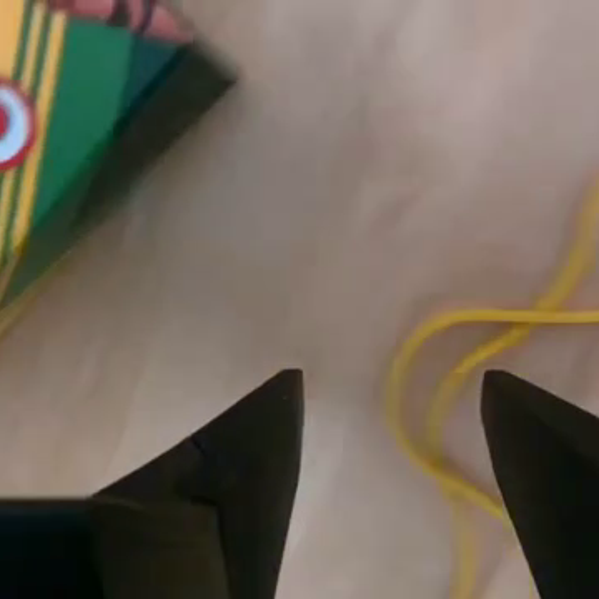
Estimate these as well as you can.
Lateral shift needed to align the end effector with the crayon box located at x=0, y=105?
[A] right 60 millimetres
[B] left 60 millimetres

[B] left 60 millimetres

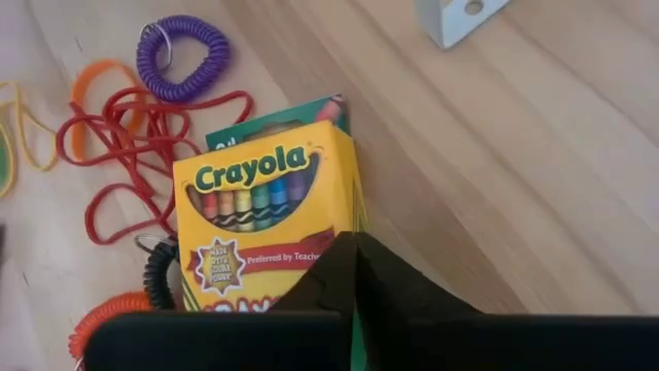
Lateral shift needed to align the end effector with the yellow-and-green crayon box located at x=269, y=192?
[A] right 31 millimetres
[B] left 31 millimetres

[B] left 31 millimetres

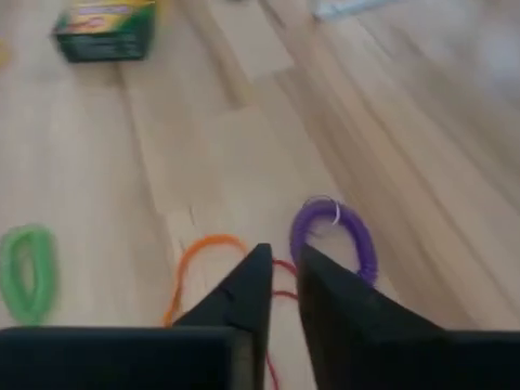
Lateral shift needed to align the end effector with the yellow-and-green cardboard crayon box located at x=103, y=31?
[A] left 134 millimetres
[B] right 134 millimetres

[A] left 134 millimetres

